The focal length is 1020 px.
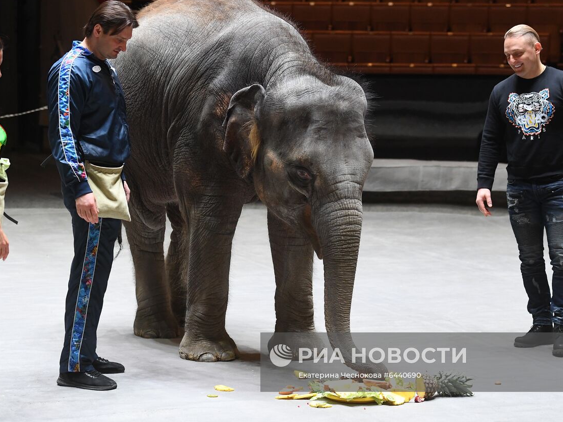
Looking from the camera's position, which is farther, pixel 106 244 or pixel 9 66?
pixel 9 66

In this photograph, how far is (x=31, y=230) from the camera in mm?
9403

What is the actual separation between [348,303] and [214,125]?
1145 millimetres

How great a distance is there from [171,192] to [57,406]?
1674mm

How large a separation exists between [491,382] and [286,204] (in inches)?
48.2

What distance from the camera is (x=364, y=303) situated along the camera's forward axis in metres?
6.43

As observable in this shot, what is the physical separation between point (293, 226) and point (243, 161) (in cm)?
38

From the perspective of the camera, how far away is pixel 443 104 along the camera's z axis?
1281 cm

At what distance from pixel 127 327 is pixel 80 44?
2.00m

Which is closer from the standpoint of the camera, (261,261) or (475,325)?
(475,325)

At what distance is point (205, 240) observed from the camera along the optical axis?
494 centimetres

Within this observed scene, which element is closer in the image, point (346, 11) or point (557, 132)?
point (557, 132)

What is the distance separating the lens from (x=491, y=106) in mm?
5505

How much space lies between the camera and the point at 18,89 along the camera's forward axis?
59.2 ft

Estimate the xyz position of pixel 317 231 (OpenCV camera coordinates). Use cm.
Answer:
(16, 9, 439)

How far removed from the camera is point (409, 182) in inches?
444

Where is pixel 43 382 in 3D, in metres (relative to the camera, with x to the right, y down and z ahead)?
(-1.06, 0.76, 4.51)

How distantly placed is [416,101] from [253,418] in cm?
933

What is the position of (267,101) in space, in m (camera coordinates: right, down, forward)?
(-0.06, -0.49, 4.58)

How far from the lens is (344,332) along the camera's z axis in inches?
165

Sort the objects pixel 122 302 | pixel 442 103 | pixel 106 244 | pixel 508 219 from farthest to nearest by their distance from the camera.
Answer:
pixel 442 103
pixel 508 219
pixel 122 302
pixel 106 244

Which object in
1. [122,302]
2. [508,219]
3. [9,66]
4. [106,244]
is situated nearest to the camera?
[106,244]

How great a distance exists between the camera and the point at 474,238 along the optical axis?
367 inches
